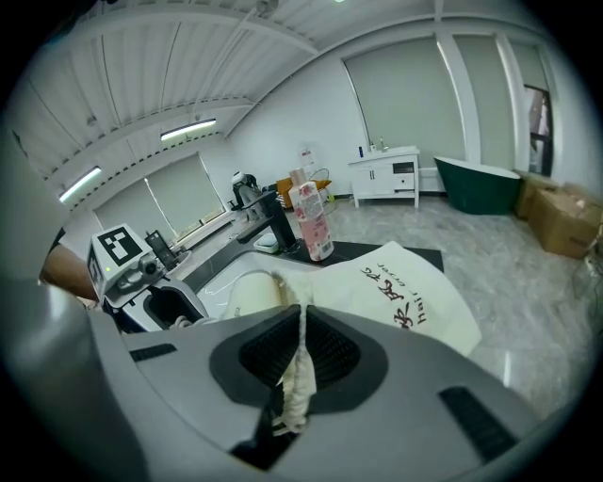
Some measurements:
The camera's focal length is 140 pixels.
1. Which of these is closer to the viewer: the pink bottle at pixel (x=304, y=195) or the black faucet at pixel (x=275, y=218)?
The pink bottle.
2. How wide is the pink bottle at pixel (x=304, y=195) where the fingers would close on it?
About 0.06 m.
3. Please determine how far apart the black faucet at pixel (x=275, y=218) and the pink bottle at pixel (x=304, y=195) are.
About 0.14 m.
